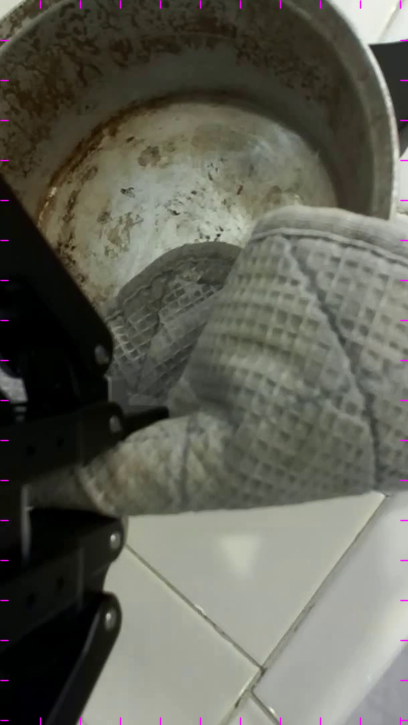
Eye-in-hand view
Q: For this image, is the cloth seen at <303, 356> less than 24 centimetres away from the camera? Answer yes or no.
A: Yes.
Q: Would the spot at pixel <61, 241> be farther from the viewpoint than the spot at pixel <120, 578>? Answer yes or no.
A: No.
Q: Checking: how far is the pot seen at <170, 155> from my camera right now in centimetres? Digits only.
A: 20.4
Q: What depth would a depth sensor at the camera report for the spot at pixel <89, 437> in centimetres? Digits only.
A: 11.1
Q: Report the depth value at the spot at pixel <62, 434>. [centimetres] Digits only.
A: 9.8
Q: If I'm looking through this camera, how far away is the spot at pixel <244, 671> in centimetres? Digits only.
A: 25.1
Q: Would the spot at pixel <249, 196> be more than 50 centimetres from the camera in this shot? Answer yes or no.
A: No.
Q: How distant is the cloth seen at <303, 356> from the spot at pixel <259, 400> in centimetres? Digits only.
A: 1.4
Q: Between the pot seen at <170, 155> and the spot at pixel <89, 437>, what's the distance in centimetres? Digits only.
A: 13.9
